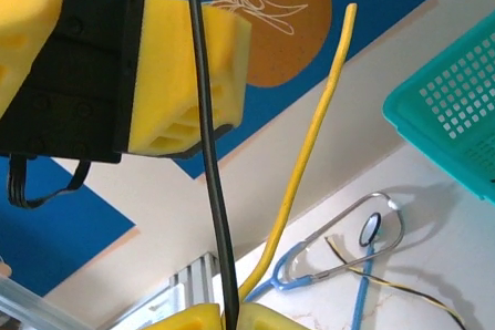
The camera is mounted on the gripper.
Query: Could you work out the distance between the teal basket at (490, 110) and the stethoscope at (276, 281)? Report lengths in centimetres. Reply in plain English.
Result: The real-world distance between the teal basket at (490, 110) and the stethoscope at (276, 281) is approximately 33.9 cm.
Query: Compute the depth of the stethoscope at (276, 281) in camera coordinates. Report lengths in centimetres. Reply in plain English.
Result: Looking through the camera, the stethoscope at (276, 281) is about 58.3 cm away.
